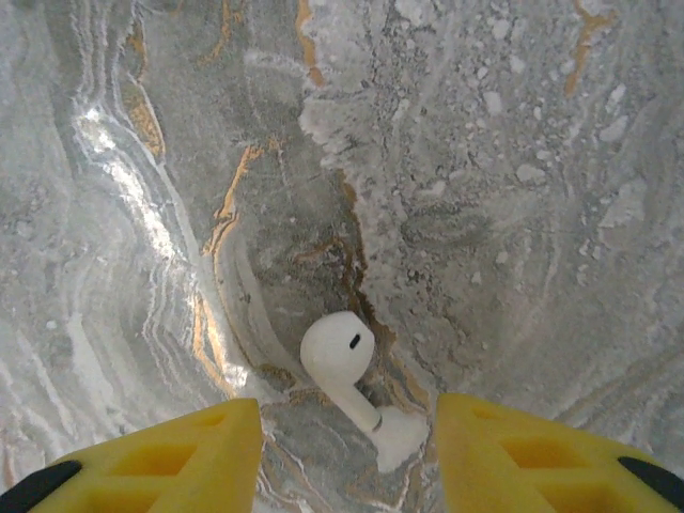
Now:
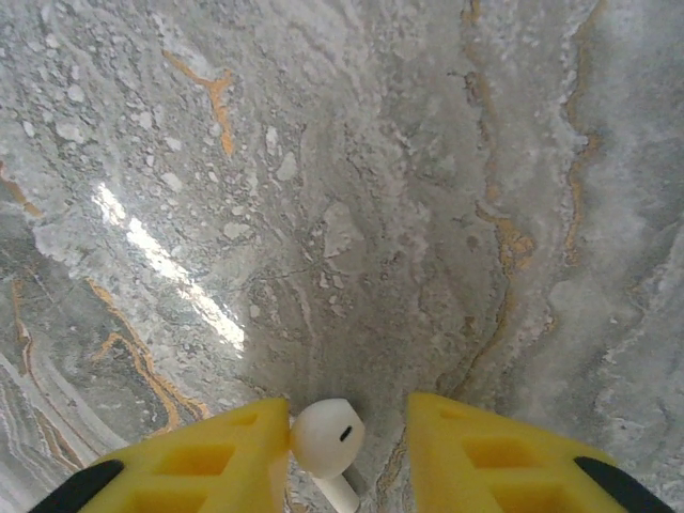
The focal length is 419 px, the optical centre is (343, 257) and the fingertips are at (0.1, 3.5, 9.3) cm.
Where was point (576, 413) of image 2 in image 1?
out of view
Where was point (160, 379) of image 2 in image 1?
[363, 299]
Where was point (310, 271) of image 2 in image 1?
[577, 235]
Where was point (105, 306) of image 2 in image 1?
[344, 207]
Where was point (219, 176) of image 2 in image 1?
[544, 115]
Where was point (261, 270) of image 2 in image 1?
[531, 220]
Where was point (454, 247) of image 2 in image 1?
out of view
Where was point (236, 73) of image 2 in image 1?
[621, 17]
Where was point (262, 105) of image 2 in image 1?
[626, 59]
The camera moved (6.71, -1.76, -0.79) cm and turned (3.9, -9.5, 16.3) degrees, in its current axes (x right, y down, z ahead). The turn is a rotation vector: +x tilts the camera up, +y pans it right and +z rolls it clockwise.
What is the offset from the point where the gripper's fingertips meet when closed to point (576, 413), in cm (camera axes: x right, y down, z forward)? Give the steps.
In image 1: out of view, so can't triangulate
Depth by eye ≈ 8.9 cm
Right of the camera = (x - centre x) * depth / focal length = (576 - 343) * 8.9 / 419 = 4.9 cm
Down from the camera = (y - centre y) * depth / focal length = (413 - 257) * 8.9 / 419 = 3.3 cm
From the fingertips = (right, down, depth) - fingertips = (4.9, 3.3, 8.9) - (0.1, 3.5, 9.3) = (4.8, -0.2, -0.4) cm
Is that point where the fingertips would close? maybe
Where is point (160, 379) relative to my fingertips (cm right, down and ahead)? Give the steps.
In image 1: (363, 299)
Lens distortion: small
Corrected for the turn = (363, 299) rotated by (-3.9, 9.5, -16.3) degrees = (449, 311)
Shift in x = 449 - 160 = 289 px
Pixels from centre = 449 - 343 = 106 px
Depth = (focal length * move right - pixels from centre * move ahead) / shift = (419 * 6.71 - 106 * (-0.79)) / 289 = (2811.49 - (-83.74)) / 289 = 2895.23 / 289 = 10.0 cm
Right of the camera = (x - centre x) * depth / focal length = (160 - 343) * 10.0 / 419 = -4.4 cm
Down from the camera = (y - centre y) * depth / focal length = (379 - 257) * 10.0 / 419 = 2.9 cm
From the fingertips = (right, down, depth) - fingertips = (-4.4, 2.9, 10.0) - (0.1, 3.5, 9.3) = (-4.5, -0.6, 0.7) cm
Is that point where the fingertips would close? maybe
